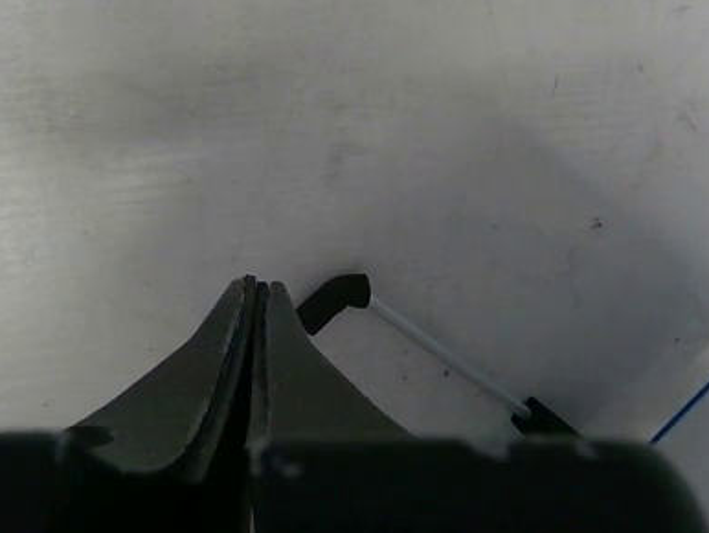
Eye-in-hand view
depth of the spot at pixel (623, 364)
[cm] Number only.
29.6
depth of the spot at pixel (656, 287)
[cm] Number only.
28.2
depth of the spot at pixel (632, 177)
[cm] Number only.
25.6
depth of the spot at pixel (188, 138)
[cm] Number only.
20.2
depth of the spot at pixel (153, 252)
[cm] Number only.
21.5
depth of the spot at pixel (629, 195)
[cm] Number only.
25.9
